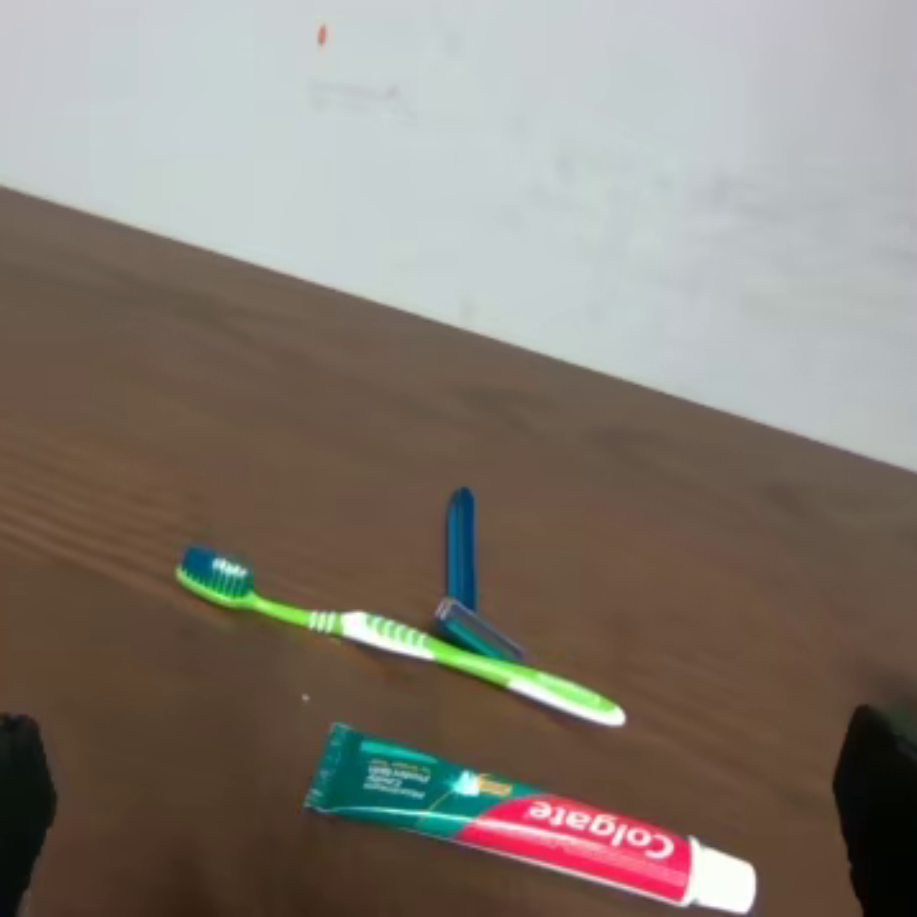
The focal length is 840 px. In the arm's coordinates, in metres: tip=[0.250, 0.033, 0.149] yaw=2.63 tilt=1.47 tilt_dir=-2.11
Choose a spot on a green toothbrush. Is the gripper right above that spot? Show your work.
Green toothbrush: pixel (395, 633)
Spot straight below the gripper: below the image
Offset right in the image ≈ 0.032 m
Offset up in the image ≈ 0.180 m
Image right, in the arm's axes = (cos(yaw), sin(yaw)) = (cos(2.63), sin(2.63)) = (-0.872, 0.490)
Image up, in the arm's axes = (-sin(yaw), cos(yaw)) = (-0.490, -0.872)
Move = offset right × image right + offset up × image up = 0.032 × (-0.872, 0.490) + 0.180 × (-0.490, -0.872) = (-0.116, -0.141) m
New position = tip + move = (0.250, 0.033) + (-0.116, -0.141) = (0.134, -0.108) m
Distance to move = √((-0.116)² + (-0.141)²) = 0.183 m
Lined up (within 0.02 m)? 0.183 ≥ 0.02, so no
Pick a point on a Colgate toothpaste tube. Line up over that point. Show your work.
Colgate toothpaste tube: pixel (526, 815)
Spot straight below the gripper: below the image
Offset right in the image ≈ 0.074 m
Offset up in the image ≈ 0.100 m
Image right, in the arm's axes = (cos(yaw), sin(yaw)) = (cos(2.63), sin(2.63)) = (-0.872, 0.490)
Image up, in the arm's axes = (-sin(yaw), cos(yaw)) = (-0.490, -0.872)
Move = offset right × image right + offset up × image up = 0.074 × (-0.872, 0.490) + 0.100 × (-0.490, -0.872) = (-0.114, -0.051) m
New position = tip + move = (0.250, 0.033) + (-0.114, -0.051) = (0.136, -0.018) m
Distance to move = √((-0.114)² + (-0.051)²) = 0.125 m
Lined up before moving (within 0.02 m)? 0.125 ≥ 0.02, so no
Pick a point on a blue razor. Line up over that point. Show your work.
Blue razor: pixel (459, 564)
Spot straight below the gripper: below the image
Offset right in the image ≈ 0.061 m
Offset up in the image ≈ 0.235 m
Image right, in the arm's axes = (cos(yaw), sin(yaw)) = (cos(2.63), sin(2.63)) = (-0.872, 0.490)
Image up, in the arm's axes = (-sin(yaw), cos(yaw)) = (-0.490, -0.872)
Move = offset right × image right + offset up × image up = 0.061 × (-0.872, 0.490) + 0.235 × (-0.490, -0.872) = (-0.168, -0.175) m
New position = tip + move = (0.250, 0.033) + (-0.168, -0.175) = (0.082, -0.142) m
Distance to move = √((-0.168)² + (-0.175)²) = 0.243 m
Lined up before moving (within 0.02 m)? 0.243 ≥ 0.02, so no
